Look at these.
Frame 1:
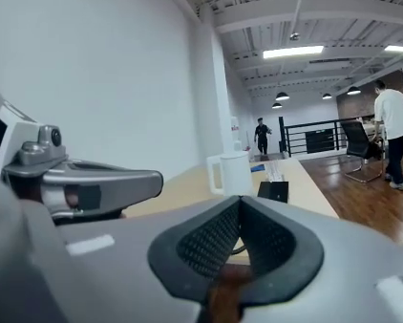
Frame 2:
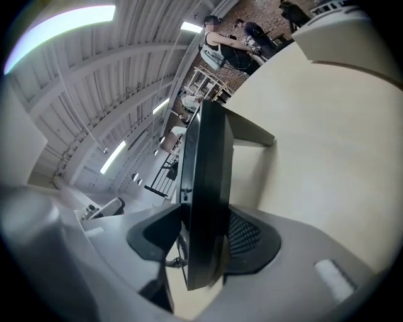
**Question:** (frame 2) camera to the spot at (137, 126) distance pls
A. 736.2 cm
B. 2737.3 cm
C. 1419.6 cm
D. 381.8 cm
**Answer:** D

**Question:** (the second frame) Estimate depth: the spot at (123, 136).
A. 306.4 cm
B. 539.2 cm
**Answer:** A

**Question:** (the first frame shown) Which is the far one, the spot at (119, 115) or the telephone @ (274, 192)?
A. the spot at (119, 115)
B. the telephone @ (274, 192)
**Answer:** A

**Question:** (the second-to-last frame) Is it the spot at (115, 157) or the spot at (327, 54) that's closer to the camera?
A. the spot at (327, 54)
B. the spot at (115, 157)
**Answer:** B

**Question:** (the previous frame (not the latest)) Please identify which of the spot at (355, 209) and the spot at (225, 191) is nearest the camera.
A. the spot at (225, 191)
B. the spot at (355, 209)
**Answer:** A

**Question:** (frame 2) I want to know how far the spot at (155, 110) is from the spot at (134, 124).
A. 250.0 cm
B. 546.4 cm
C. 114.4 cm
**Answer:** C

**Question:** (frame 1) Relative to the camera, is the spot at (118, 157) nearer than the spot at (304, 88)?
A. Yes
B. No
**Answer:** A

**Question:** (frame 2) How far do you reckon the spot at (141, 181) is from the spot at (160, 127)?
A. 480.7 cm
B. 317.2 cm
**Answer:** B

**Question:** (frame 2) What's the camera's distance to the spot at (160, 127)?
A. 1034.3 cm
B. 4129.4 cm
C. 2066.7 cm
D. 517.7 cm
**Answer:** D

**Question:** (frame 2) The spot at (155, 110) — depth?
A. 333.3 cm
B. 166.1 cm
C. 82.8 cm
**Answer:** A

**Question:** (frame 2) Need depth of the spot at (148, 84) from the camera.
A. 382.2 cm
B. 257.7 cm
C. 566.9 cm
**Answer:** B

